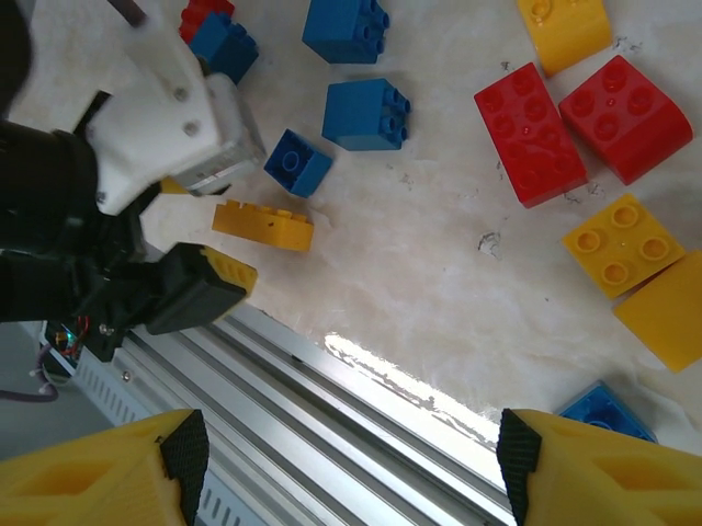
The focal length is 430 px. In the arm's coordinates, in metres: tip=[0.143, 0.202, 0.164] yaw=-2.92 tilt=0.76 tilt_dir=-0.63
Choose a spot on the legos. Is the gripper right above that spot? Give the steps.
Legos: at (536, 132)
Going straight down, the gripper lands at: (509, 358)
Error right in the image: about 0.022 m
Error up in the image: about 0.111 m
Image right, in the arm's axes = (cos(yaw), sin(yaw)) = (cos(-2.92), sin(-2.92)) = (-0.976, -0.220)
Image up, in the arm's axes = (-sin(yaw), cos(yaw)) = (0.220, -0.976)
Move = error right * image right + error up * image up = 0.022 * (-0.976, -0.220) + 0.111 * (0.220, -0.976) = (0.003, -0.113) m
Goal = tip + move = (0.143, 0.202) + (0.003, -0.113) = (0.146, 0.089) m
Distance to move = sqrt(0.003^2 + (-0.113)^2) = 0.113 m
Lined up (within 0.02 m)? 0.113 >= 0.02, so no
